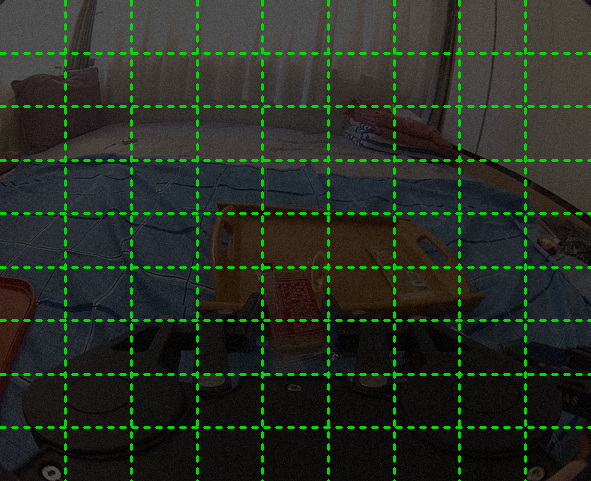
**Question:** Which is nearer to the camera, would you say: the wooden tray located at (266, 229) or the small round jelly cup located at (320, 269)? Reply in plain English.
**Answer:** The small round jelly cup is the nearer one.

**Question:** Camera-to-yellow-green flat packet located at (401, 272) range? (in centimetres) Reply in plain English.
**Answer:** 37.2 centimetres from the camera.

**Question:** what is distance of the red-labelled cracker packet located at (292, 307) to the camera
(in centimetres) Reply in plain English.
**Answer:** The camera is 15.5 centimetres from the red-labelled cracker packet located at (292, 307).

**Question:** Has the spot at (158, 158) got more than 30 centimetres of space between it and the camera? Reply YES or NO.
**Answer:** YES

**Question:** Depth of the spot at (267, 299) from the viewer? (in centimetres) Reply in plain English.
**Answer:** About 15.9 centimetres.

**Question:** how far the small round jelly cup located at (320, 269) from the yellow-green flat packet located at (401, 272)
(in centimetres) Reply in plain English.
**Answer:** That's roughly 13.5 centimetres.

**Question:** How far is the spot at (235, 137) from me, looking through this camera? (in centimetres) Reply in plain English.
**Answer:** Around 113.0 centimetres.

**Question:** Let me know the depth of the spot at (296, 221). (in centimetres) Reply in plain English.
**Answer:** 47.5 centimetres from the camera.

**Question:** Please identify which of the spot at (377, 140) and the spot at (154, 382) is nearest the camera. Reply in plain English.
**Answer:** The spot at (154, 382), it seems.

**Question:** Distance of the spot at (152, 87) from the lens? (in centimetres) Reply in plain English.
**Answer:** The spot at (152, 87) sits about 128.7 centimetres away.

